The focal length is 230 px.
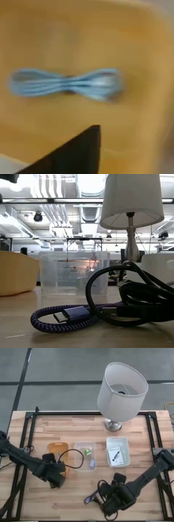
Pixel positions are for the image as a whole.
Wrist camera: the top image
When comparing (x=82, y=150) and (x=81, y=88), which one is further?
(x=81, y=88)

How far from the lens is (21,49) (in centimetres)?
26.2

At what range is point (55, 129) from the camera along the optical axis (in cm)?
25.7

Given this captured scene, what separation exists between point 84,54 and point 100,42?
20mm

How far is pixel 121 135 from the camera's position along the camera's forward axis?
9.09 inches

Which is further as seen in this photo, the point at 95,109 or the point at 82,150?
the point at 95,109

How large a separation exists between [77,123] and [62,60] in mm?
67

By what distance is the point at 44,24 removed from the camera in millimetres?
250

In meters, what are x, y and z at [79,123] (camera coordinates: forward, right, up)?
(0.246, -0.007, -0.039)

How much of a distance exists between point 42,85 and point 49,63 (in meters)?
0.024

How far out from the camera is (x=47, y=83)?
0.249 m

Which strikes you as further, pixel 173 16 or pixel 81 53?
pixel 81 53

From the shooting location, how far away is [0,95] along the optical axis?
0.909 feet

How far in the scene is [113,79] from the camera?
0.223 m

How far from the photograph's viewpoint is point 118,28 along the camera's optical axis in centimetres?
21.5

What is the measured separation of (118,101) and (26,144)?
0.102m

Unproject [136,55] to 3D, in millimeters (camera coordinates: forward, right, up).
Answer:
(220, 47, 31)
